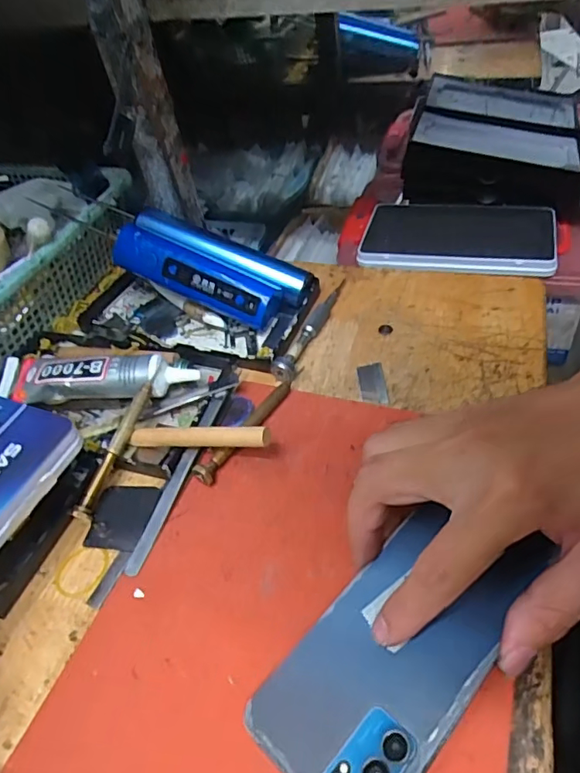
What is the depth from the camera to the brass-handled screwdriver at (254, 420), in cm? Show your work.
Opposite edges: (199, 479), (291, 387)
True span across the view ≈ 8.4 cm
Span in pixels = sqrt((291 - 199)^2 + (479 - 387)^2) = 130 px
Focal length ≈ 530 px
Distance = focal length * true span / span in pixels = 530 * 8.4 / 130 = 34.2 cm
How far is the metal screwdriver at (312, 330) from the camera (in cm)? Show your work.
Opposite edges: (344, 278), (281, 383)
True span across the view ≈ 9.7 cm
Span in pixels = sqrt((344 - 281)^2 + (383 - 278)^2) = 122 px
Distance = focal length * true span / span in pixels = 530 * 9.7 / 122 = 42.1 cm
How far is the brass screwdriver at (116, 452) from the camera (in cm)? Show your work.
Opposite edges: (149, 384), (79, 518)
True span across the view ≈ 9.4 cm
Span in pixels = sqrt((149 - 79)^2 + (518 - 384)^2) = 151 px
Distance = focal length * true span / span in pixels = 530 * 9.4 / 151 = 33.0 cm
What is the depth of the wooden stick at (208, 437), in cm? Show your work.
Opposite edges: (130, 437), (270, 437)
True span across the view ≈ 8.5 cm
Span in pixels = 270 - 130 = 140 px
Distance = focal length * true span / span in pixels = 530 * 8.5 / 140 = 32.2 cm
